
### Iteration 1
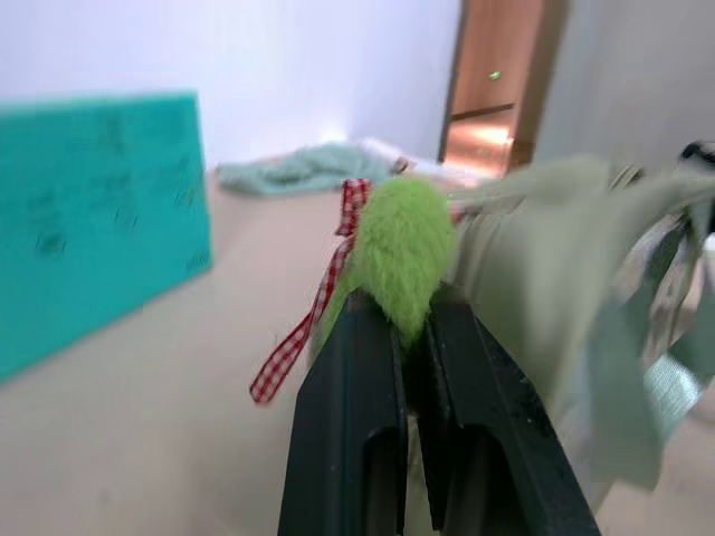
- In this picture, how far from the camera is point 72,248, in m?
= 0.289
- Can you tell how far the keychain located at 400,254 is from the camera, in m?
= 0.078
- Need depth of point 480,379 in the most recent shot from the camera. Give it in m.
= 0.064
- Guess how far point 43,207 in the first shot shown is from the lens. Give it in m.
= 0.266

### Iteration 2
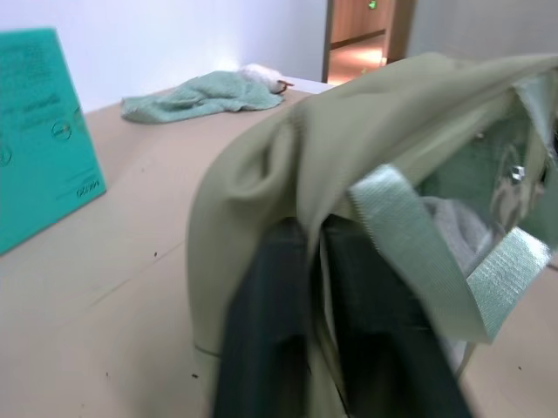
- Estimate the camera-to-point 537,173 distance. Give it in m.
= 0.144
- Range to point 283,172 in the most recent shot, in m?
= 0.100
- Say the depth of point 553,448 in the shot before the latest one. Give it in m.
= 0.059
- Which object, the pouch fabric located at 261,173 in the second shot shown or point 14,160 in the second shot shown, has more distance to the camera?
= point 14,160 in the second shot shown
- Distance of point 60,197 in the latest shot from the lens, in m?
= 0.317
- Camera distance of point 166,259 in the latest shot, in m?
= 0.279
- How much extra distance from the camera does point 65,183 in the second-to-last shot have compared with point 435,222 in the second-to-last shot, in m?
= 0.191
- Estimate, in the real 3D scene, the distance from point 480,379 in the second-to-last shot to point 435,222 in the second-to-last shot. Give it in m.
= 0.031
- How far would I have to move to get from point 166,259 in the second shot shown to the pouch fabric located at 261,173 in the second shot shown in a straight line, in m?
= 0.200
